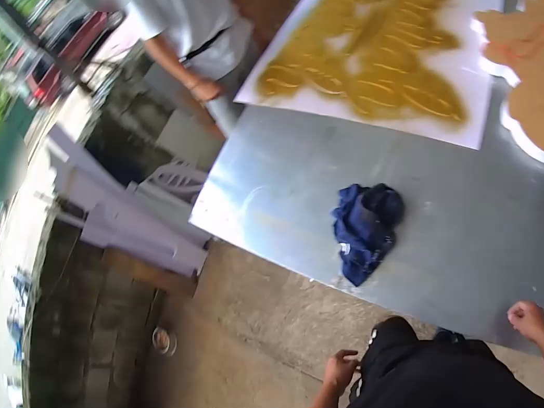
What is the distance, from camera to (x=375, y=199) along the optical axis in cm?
78.6

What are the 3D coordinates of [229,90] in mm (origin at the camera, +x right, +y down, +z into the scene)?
(-195, -463, 1267)

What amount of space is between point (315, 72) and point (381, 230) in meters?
0.679

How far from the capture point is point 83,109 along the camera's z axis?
141.7 cm

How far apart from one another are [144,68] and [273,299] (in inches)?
56.16

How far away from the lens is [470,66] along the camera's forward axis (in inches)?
34.16

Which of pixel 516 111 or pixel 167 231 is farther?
pixel 167 231

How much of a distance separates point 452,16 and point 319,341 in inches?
64.72

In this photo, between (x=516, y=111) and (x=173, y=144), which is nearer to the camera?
(x=516, y=111)

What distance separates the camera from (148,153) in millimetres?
1632

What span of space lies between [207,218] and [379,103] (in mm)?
693

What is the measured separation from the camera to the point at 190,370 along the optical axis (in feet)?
5.888

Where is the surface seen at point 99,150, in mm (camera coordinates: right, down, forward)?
(-866, -253, 1390)

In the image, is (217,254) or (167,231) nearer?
(167,231)

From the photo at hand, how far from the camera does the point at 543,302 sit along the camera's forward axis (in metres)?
0.576

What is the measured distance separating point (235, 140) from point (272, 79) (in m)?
0.281

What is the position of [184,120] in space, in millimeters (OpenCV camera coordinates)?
(-519, -466, 1754)

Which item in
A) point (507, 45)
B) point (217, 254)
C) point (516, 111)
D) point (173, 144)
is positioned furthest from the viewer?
point (217, 254)

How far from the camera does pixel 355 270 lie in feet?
2.638

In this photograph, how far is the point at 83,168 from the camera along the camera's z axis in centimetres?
135.5

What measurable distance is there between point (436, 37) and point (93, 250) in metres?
1.873

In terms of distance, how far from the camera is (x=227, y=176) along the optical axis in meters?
1.150

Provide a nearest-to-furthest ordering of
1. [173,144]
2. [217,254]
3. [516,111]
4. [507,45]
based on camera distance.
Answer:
[516,111] → [507,45] → [173,144] → [217,254]
